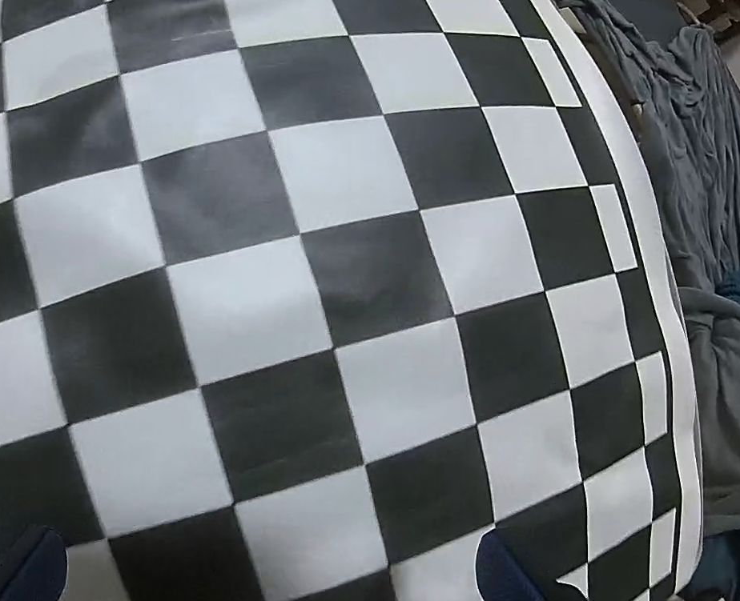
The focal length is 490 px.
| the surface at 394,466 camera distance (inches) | 6.7 |
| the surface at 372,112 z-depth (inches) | 7.4 |
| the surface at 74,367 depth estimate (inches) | 5.6 |
